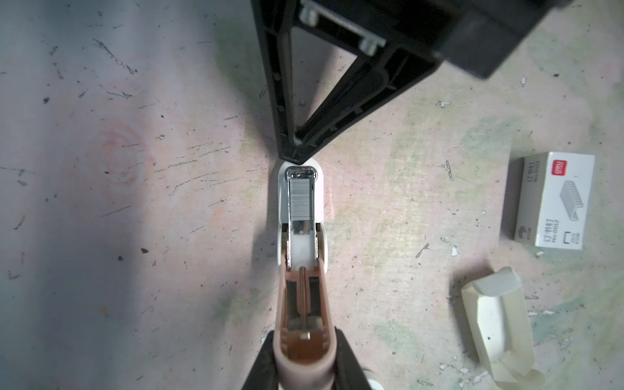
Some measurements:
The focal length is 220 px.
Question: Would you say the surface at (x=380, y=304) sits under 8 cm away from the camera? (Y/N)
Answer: N

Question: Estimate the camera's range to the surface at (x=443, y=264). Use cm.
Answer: About 15.1 cm

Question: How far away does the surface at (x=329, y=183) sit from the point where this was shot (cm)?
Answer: About 14.1 cm

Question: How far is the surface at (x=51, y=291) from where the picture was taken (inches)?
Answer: About 5.2 in

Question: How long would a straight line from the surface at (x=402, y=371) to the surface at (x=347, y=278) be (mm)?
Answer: About 75 mm

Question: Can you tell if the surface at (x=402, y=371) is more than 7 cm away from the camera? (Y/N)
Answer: Y

